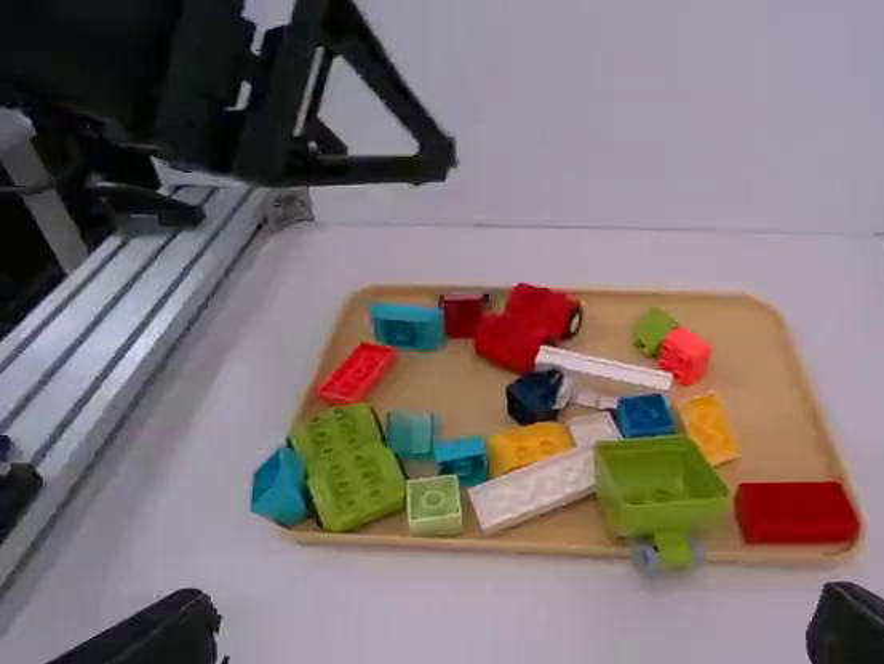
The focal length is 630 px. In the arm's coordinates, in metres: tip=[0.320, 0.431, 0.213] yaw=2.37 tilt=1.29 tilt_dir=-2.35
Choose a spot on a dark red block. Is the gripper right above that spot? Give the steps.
Dark red block: pixel (795, 511)
Where the gripper would land: below the image
Gap right in the image ≈ 0.169 m
Gap up in the image ≈ 0.186 m
Image right, in the arm's axes = (cos(yaw), sin(yaw)) = (cos(2.37), sin(2.37)) = (-0.717, 0.697)
Image up, in the arm's axes = (-sin(yaw), cos(yaw)) = (-0.697, -0.717)
Move = gap right * image right + gap up * image up = 0.169 * (-0.717, 0.697) + 0.186 * (-0.697, -0.717) = (-0.251, -0.016) m
New position = tip + move = (0.320, 0.431) + (-0.251, -0.016) = (0.069, 0.415) m
Distance to move = sqrt((-0.251)^2 + (-0.016)^2) = 0.252 m
Lined up (within 0.02 m)? 0.252 >= 0.02, so no
